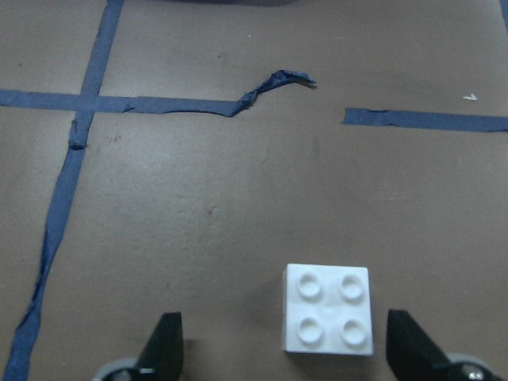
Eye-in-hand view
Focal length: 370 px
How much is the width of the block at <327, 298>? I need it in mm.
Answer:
Around 32 millimeters, I'd say.
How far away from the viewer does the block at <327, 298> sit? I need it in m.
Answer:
0.141 meters, roughly.
